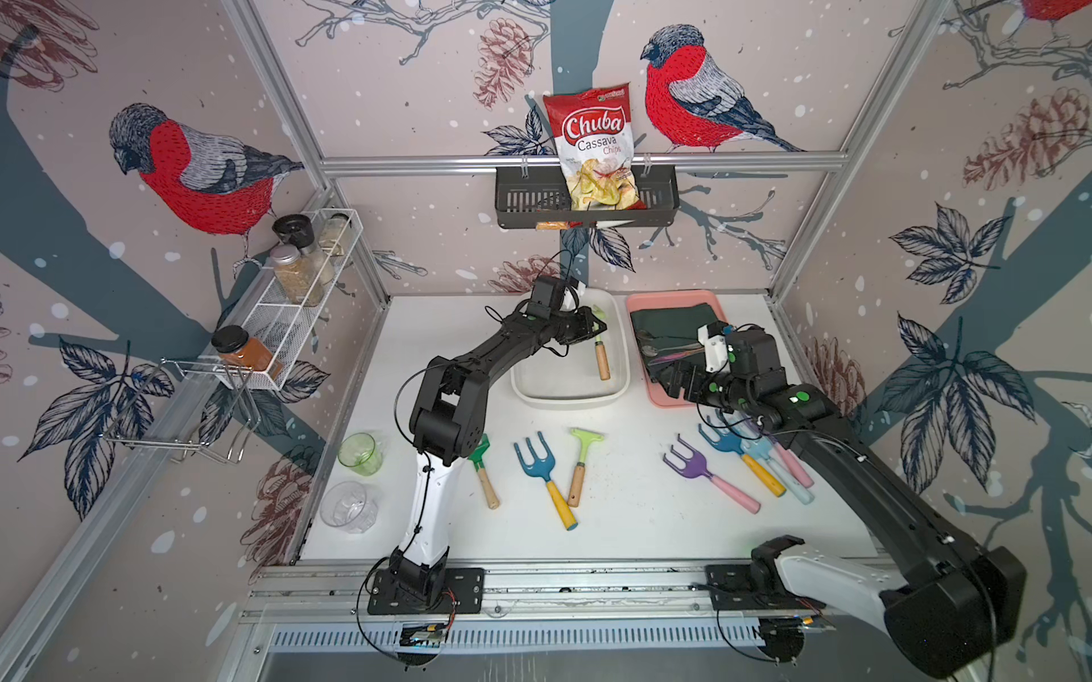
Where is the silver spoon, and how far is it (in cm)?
(649, 350), 106.9 cm
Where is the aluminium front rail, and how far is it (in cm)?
(515, 593), 75.7 cm
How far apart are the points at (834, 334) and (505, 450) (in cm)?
86.2
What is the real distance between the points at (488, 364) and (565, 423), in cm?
39.9
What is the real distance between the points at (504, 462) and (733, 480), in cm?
49.1
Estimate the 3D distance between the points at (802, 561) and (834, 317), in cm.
73.5
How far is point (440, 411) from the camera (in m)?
0.592
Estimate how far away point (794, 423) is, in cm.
51.7
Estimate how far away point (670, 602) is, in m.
0.738
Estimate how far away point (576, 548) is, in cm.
81.3
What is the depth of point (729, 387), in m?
0.649
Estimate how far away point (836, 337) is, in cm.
102.3
